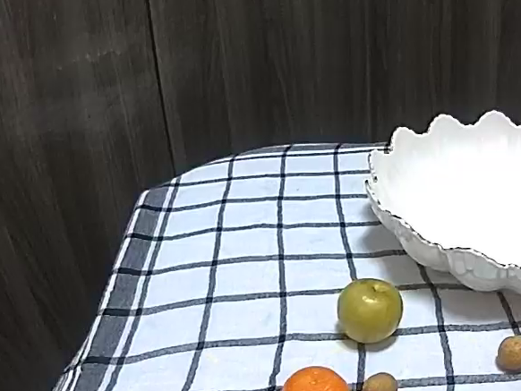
Prompt: What sign is the green apple's horizontal offset from centre if rightward counts as positive, negative or positive?
(A) negative
(B) positive
Response: (B) positive

Prompt: To drag the green apple away from the centre of the photo, which way should it be pulled, left or right?
(A) left
(B) right
Response: (B) right

